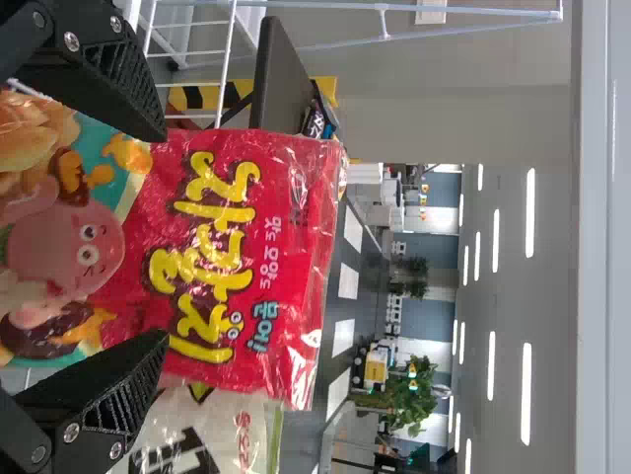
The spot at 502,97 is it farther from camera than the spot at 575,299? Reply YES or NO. YES
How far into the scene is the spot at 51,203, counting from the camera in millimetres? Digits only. 199
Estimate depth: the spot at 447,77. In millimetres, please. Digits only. 1491
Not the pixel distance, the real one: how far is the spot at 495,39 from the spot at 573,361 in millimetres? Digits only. 1529
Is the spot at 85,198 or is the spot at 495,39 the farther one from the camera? spot at 495,39
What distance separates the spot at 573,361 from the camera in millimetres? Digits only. 219
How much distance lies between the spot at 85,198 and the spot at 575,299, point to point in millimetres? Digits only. 277
